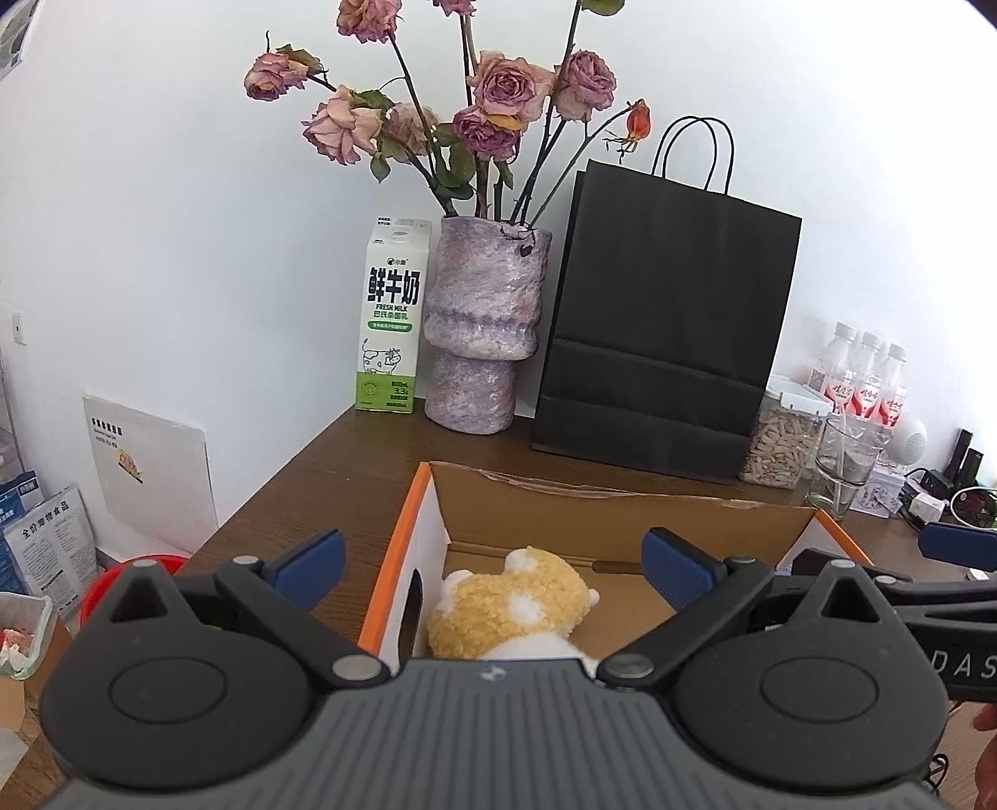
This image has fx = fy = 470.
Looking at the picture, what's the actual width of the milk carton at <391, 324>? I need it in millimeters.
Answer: 71 millimeters
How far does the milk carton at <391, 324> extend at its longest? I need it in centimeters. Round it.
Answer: 23 centimeters
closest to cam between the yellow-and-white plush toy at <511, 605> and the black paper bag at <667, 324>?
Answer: the yellow-and-white plush toy
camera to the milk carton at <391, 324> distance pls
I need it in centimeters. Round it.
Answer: 53 centimeters
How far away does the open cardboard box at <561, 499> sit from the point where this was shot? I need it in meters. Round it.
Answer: 0.32 meters
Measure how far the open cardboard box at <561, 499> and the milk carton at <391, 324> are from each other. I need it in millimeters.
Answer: 310 millimeters
